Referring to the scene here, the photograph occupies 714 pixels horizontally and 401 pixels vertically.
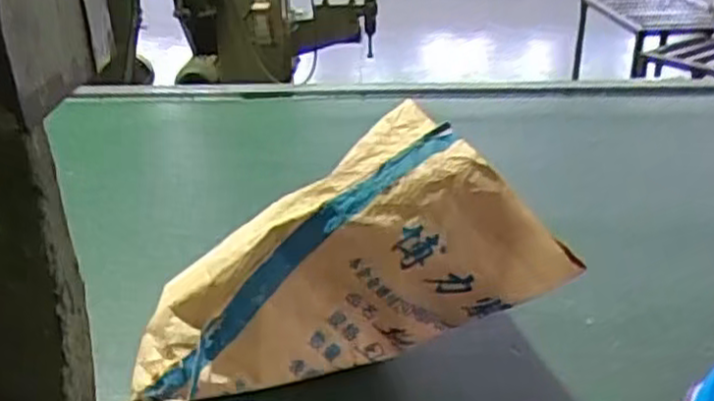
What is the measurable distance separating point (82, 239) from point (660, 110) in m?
1.079

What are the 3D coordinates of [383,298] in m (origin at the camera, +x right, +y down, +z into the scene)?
(0.028, 0.104, 0.793)

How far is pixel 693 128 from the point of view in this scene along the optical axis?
146.2 centimetres

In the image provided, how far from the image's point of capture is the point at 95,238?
1069 mm

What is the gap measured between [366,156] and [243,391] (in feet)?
0.955

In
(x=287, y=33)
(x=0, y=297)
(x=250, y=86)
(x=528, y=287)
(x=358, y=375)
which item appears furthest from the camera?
(x=287, y=33)

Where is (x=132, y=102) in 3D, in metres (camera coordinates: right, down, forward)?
(-0.427, -0.186, 1.408)

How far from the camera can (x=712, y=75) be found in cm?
263.7

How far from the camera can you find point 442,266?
75.6 cm

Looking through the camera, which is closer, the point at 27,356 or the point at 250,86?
the point at 27,356

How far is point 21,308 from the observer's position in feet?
0.532

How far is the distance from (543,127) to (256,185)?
21.51 inches

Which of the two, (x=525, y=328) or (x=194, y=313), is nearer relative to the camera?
(x=194, y=313)

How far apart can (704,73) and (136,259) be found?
224.6 centimetres

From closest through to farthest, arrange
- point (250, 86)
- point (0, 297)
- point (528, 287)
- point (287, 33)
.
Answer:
point (0, 297)
point (528, 287)
point (250, 86)
point (287, 33)

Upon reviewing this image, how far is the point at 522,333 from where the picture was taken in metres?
0.889

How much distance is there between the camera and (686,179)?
1.401 meters

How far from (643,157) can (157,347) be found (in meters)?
0.975

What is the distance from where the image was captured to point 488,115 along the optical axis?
1.446 m

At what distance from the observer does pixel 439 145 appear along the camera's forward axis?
2.526ft

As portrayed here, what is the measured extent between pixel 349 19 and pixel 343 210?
5.752ft

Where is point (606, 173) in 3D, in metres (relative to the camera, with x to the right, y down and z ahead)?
(0.445, -0.048, 1.355)

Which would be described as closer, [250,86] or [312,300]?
[312,300]
